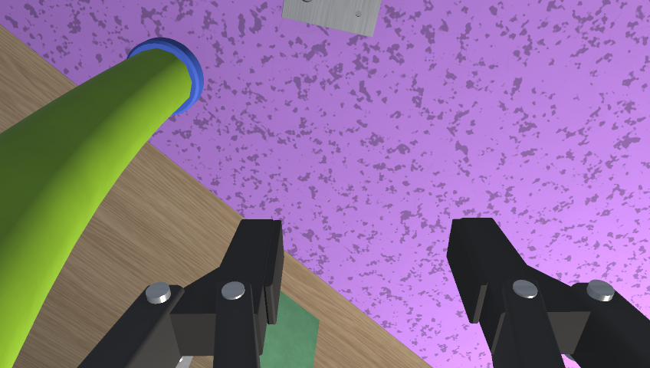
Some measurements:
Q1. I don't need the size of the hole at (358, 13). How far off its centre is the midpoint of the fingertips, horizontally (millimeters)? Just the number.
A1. 13

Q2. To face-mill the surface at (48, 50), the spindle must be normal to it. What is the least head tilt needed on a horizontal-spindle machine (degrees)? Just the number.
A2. 90

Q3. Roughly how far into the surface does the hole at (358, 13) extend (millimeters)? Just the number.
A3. 4

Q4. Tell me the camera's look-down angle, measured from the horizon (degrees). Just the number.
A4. 61

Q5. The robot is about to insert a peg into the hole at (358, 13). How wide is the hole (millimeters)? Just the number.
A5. 6

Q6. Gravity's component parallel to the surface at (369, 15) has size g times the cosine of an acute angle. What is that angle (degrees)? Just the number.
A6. 90

